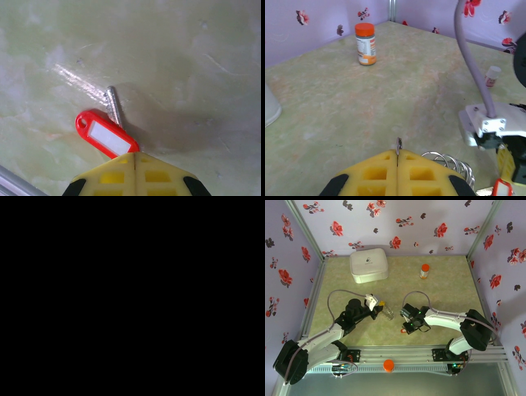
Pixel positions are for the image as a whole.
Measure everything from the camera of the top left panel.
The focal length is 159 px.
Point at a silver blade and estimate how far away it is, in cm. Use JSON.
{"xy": [113, 105], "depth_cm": 10.3}
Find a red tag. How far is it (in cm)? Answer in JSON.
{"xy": [107, 137], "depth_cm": 10.5}
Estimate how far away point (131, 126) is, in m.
0.105
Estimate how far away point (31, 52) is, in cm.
10.4
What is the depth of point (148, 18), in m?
0.086
